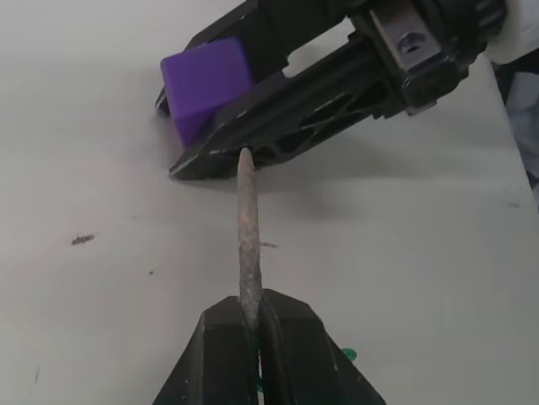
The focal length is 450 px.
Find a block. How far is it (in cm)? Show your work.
Location: (208, 76)
Edges: (168, 105), (250, 74)
Span in the image = √((250 - 168)² + (105 - 74)²) = 88 px
Real span ≈ 3.1 cm
Distance from the camera = focal length · real span / span in the image = 450 · 3.1 / 88 = 15.9 cm
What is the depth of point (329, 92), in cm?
13.9
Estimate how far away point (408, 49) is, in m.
0.128
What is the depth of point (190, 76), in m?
0.160
